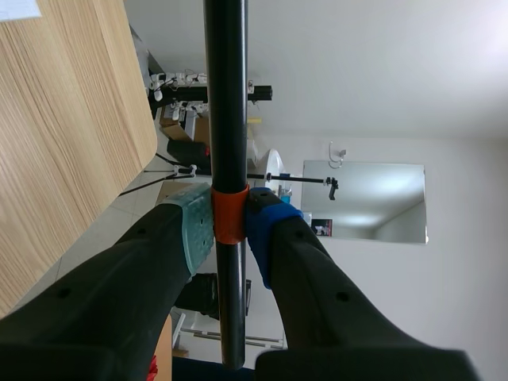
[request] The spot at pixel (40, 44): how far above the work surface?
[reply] approx. 0.0cm
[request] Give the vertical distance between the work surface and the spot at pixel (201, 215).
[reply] approx. 26.8cm
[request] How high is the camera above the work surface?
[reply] approx. 30.9cm
